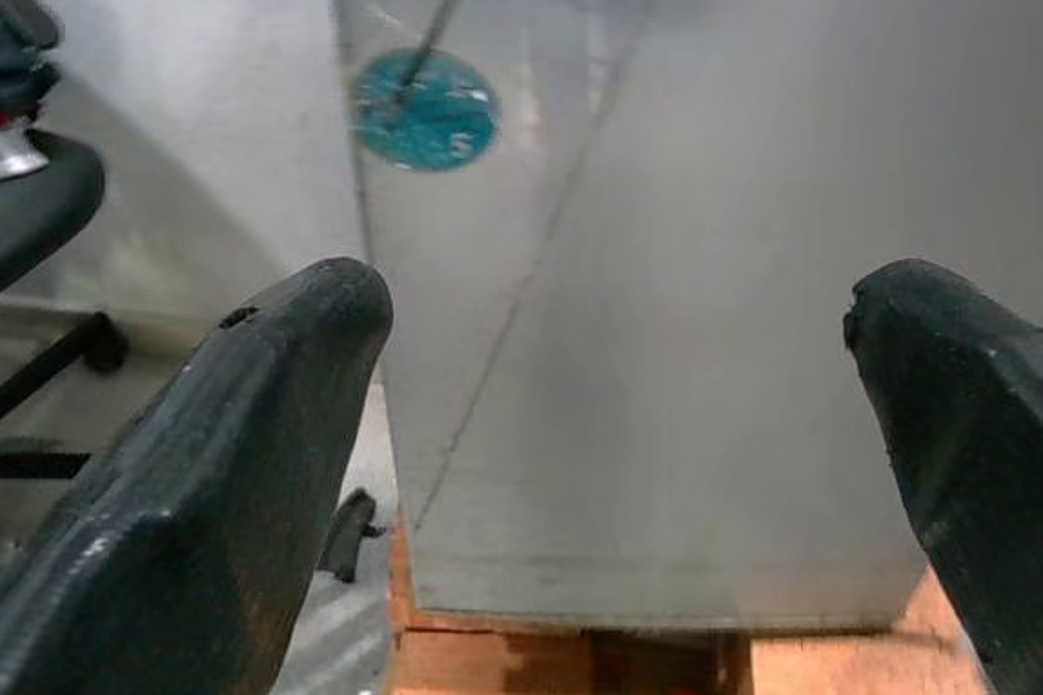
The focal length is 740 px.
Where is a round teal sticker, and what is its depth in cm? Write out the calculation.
Position in the image: (428, 108)
Endpoints: (357, 110), (499, 110)
Apparent size = 499 - 357 = 142 px
Physical size ~ 7.2 cm
Distance from the camera = focal length * physical size / apparent size = 740 * 7.2 / 142 = 37.5 cm
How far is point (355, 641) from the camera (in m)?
0.856
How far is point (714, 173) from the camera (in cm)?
38.3
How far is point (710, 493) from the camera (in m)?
0.537
